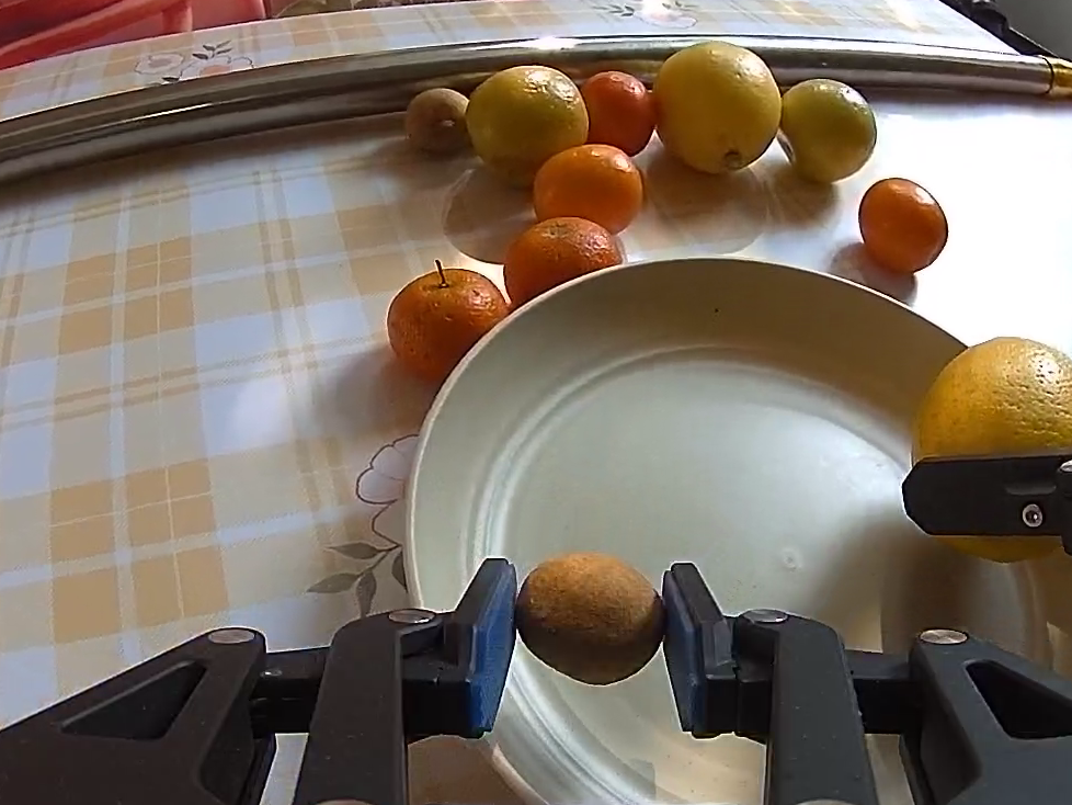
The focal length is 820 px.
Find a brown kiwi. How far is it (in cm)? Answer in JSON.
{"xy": [590, 618], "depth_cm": 13.5}
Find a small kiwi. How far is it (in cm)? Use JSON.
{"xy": [438, 118], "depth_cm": 31.1}
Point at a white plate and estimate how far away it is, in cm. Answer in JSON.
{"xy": [710, 434], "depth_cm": 23.7}
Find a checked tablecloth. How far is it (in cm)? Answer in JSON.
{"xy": [53, 347], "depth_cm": 22.7}
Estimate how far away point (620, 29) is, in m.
0.45
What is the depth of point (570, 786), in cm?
15.3
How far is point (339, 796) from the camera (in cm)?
6.3
